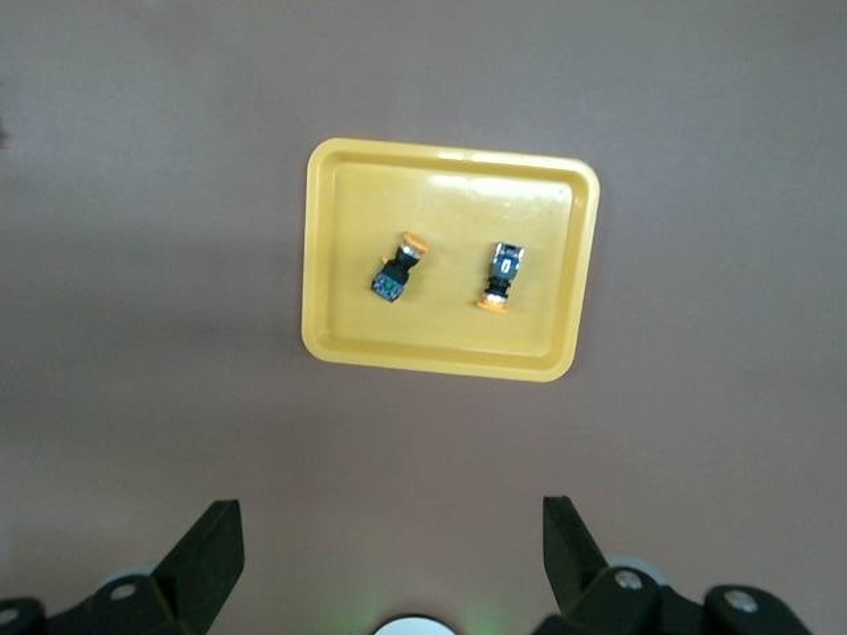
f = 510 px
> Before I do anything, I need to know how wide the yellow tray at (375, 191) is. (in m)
approx. 0.331 metres
